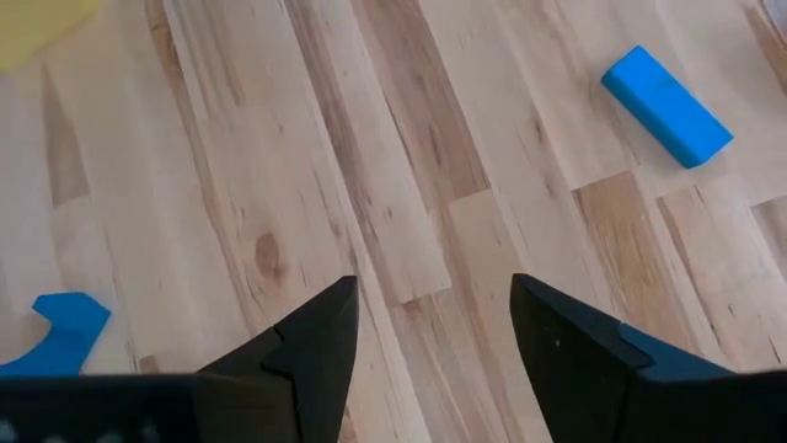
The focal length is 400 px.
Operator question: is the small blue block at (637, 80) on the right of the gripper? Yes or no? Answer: Yes.
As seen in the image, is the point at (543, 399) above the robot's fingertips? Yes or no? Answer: No.
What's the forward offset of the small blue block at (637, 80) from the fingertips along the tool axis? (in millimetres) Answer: Approximately 152 millimetres.
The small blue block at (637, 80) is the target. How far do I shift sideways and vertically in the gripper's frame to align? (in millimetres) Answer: Right by 128 millimetres / up by 52 millimetres.
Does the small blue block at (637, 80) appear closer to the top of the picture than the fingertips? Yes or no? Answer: Yes.
